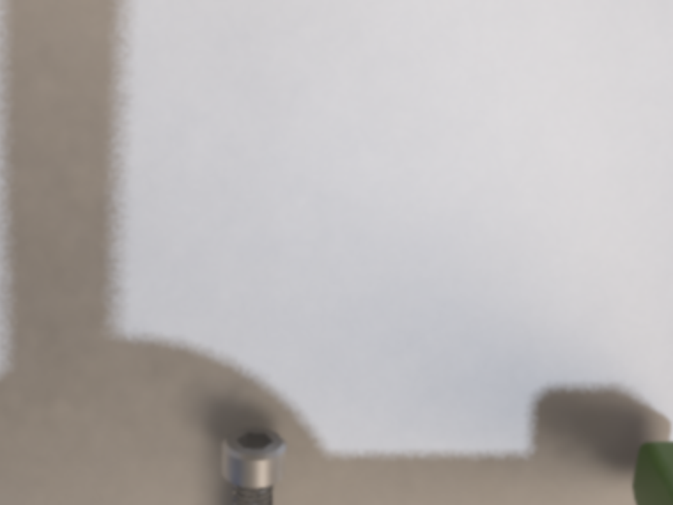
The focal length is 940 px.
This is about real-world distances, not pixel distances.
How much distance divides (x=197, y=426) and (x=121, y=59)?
5.4cm

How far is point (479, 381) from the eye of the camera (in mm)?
137

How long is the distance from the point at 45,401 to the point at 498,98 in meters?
0.079

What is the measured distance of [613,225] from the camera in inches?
5.12

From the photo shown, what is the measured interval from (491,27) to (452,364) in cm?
4.7

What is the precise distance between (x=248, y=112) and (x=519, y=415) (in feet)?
0.193

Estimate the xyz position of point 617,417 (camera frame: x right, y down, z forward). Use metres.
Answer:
(0.041, 0.024, 0.139)

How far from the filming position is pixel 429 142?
127 millimetres

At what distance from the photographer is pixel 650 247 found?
13.1cm

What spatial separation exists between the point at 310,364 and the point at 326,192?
1.01 inches

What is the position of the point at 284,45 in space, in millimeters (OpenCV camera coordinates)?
(-7, -27, 123)

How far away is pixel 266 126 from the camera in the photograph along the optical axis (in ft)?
0.415

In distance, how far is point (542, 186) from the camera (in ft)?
0.422

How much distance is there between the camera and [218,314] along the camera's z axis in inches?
5.31

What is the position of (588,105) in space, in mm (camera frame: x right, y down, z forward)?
(33, -19, 125)

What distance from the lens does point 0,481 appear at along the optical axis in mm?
144

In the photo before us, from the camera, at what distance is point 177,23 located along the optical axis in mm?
123
